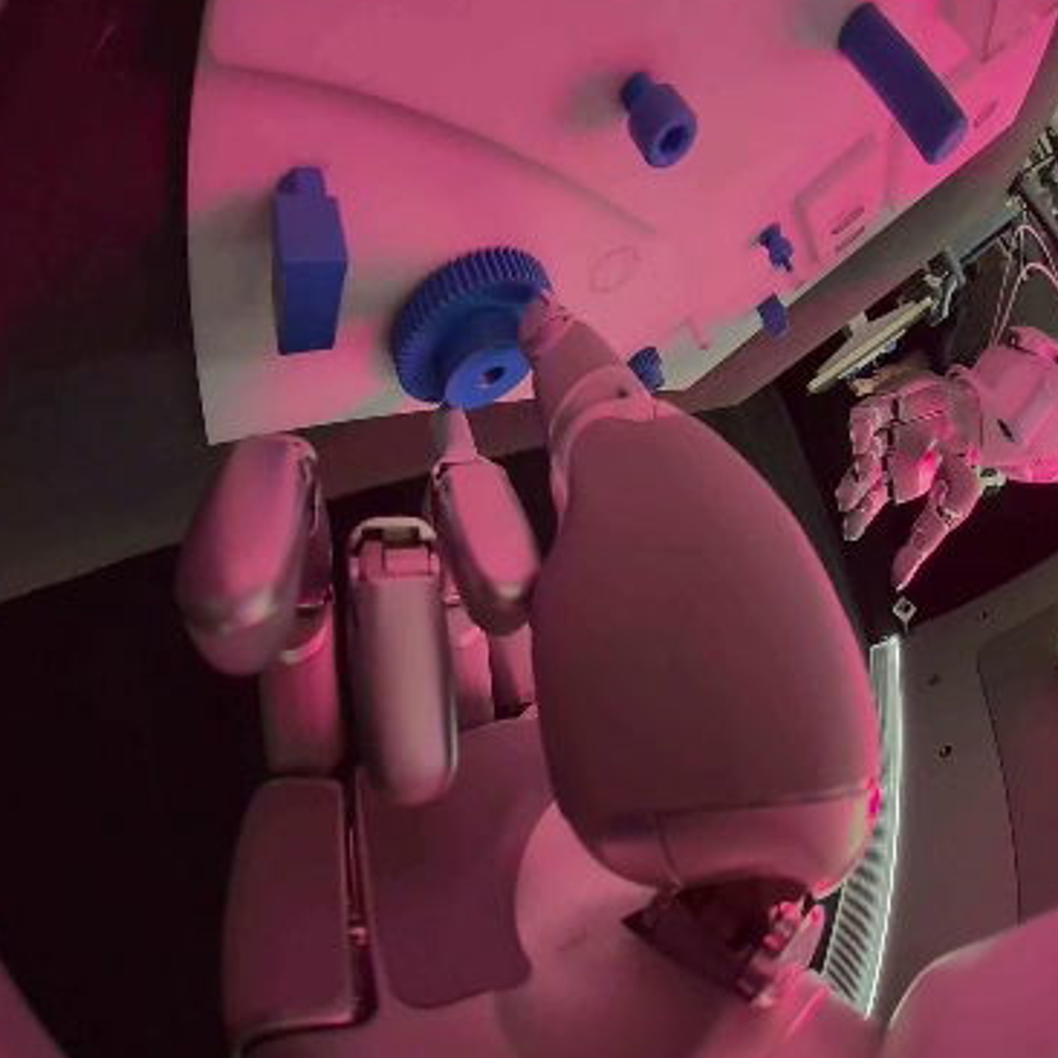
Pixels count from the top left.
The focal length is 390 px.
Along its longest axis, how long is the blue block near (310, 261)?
Estimated 3.2 centimeters.

